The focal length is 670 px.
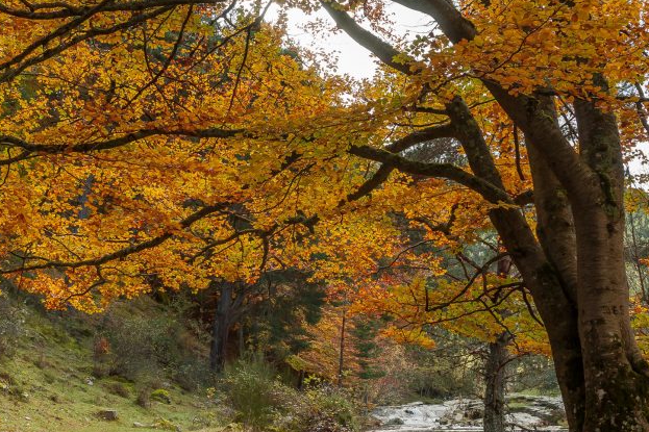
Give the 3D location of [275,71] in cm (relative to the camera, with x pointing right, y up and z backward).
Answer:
(-63, 184, -851)

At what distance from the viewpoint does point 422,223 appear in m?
8.64

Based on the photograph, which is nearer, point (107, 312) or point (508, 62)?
point (508, 62)

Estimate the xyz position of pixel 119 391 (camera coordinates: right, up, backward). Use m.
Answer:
(-6.21, -5.29, -20.12)

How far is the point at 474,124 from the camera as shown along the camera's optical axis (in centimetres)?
645

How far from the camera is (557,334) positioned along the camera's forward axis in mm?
6190

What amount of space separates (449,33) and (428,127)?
4.39 feet

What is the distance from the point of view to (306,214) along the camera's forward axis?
7.77 meters

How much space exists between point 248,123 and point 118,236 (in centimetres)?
303

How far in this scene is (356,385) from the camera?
708 inches

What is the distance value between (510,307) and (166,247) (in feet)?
16.0

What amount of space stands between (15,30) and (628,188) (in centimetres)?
703

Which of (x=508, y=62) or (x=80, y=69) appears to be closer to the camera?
(x=508, y=62)

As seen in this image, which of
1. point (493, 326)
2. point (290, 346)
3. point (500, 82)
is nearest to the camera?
point (500, 82)

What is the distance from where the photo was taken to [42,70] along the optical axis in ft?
25.4

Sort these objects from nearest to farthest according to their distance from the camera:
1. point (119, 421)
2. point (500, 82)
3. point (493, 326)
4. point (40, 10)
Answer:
point (500, 82), point (40, 10), point (493, 326), point (119, 421)

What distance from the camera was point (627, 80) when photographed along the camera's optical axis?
6106 millimetres

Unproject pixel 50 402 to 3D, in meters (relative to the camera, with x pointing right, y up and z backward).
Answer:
(-6.83, -4.63, -16.53)

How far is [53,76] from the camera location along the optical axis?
748cm

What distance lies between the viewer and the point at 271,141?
5.43m

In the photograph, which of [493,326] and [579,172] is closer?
[579,172]

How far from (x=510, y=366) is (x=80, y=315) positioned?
14260 mm

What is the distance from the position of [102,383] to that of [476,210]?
1555cm
